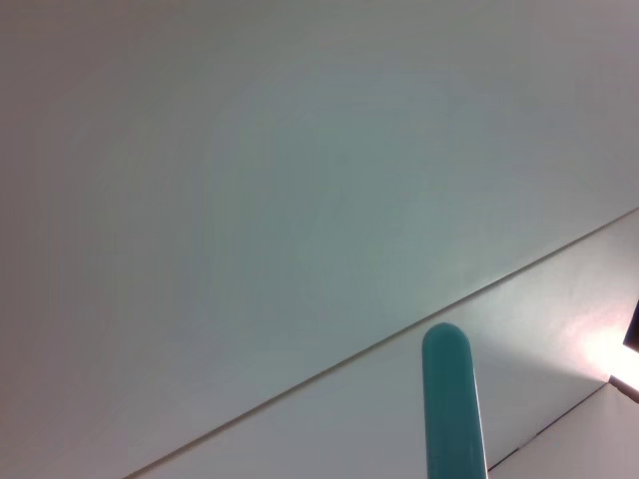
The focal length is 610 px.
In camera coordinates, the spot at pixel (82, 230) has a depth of 373 millimeters.
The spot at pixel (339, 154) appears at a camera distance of 458 millimeters.
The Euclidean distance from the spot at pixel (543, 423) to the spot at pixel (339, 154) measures 718 millimeters.
